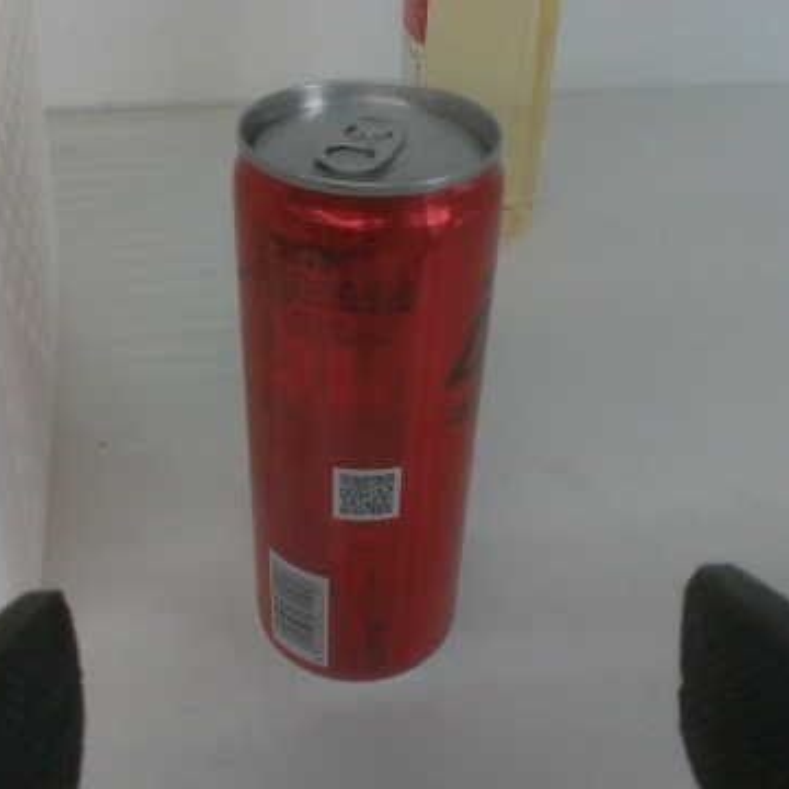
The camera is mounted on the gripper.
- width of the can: 2.0 inches
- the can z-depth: 7.9 inches
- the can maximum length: 5.8 inches
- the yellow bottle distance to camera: 16.6 inches
